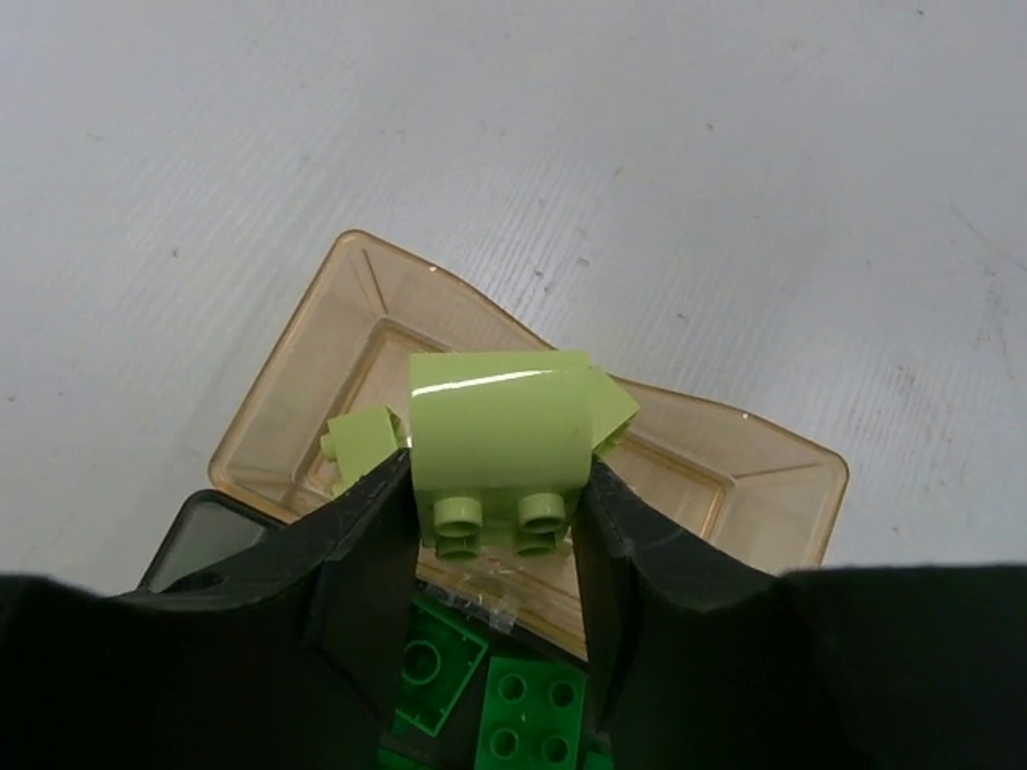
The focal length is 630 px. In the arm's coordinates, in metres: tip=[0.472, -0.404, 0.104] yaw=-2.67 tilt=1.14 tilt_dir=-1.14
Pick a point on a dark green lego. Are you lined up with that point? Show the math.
Dark green lego: at (533, 698)
Where the gripper would land if lowered vertically: (493, 462)
Gap right in the image ~ 0.015 m
Gap up in the image ~ -0.066 m
Image right, in the arm's axes = (cos(yaw), sin(yaw)) = (cos(-2.67), sin(-2.67)) = (-0.891, -0.454)
Image up, in the arm's axes = (-sin(yaw), cos(yaw)) = (0.454, -0.891)
Move = gap right * image right + gap up * image up = 0.015 * (-0.891, -0.454) + (-0.066) * (0.454, -0.891) = (-0.043, 0.052) m
Target = tip + move = (0.472, -0.404) + (-0.043, 0.052) = (0.429, -0.352) m
Distance to move = sqrt((-0.043)**2 + 0.052**2) = 0.067 m
Lined up (within 0.02 m)? 0.067 >= 0.02, so no
